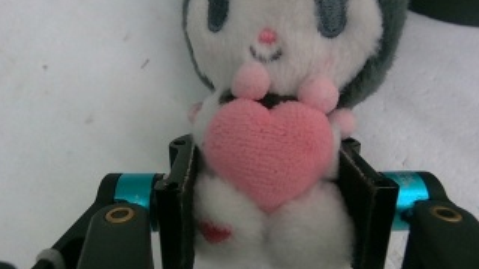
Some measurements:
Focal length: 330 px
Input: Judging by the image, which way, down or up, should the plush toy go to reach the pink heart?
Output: Down.
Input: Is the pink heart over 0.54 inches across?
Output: Yes.
